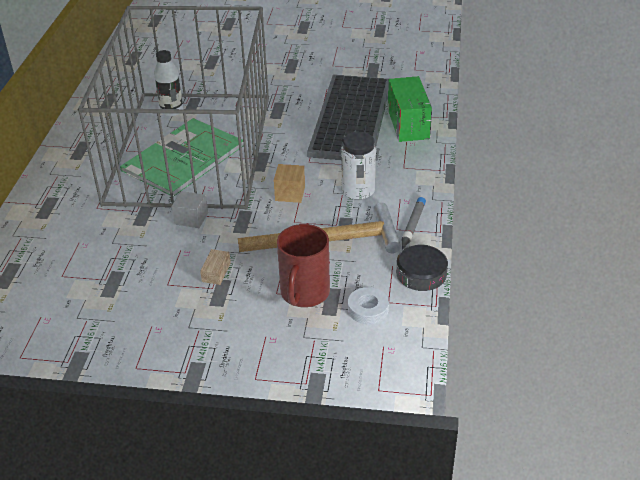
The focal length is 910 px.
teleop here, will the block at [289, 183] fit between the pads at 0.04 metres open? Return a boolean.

False

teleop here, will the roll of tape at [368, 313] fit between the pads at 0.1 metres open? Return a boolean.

True

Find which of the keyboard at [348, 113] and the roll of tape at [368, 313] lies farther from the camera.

The keyboard

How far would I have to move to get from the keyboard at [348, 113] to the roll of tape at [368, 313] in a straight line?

0.58 metres

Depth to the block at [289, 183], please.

1.66 metres

